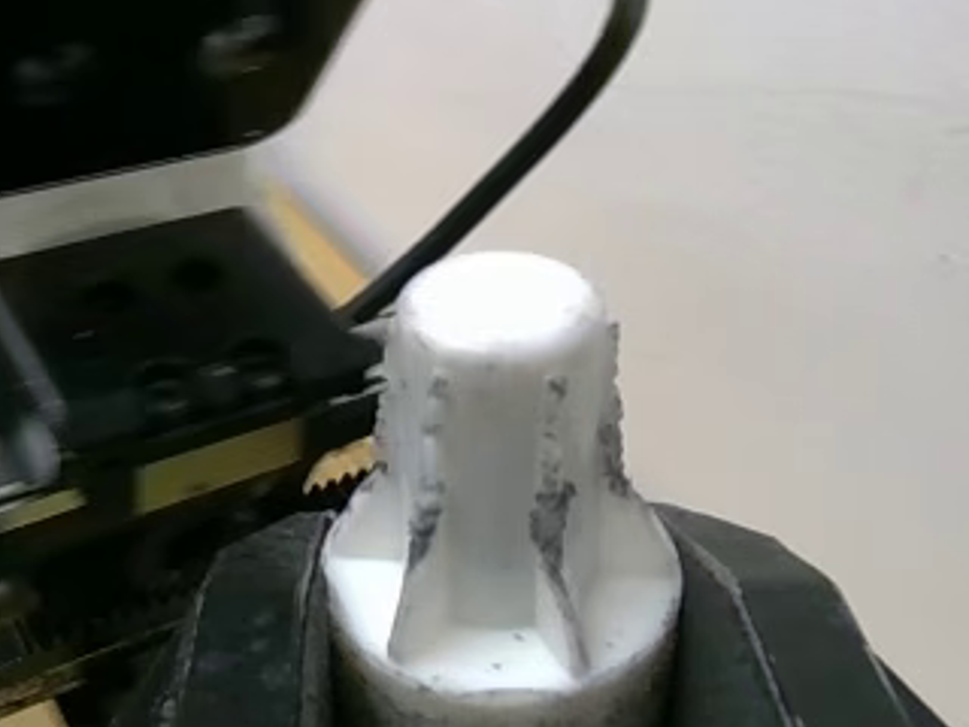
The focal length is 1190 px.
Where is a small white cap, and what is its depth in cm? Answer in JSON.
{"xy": [504, 583], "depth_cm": 7.8}
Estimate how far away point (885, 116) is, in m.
0.303
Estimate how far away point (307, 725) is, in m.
0.069
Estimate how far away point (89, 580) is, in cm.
13.5
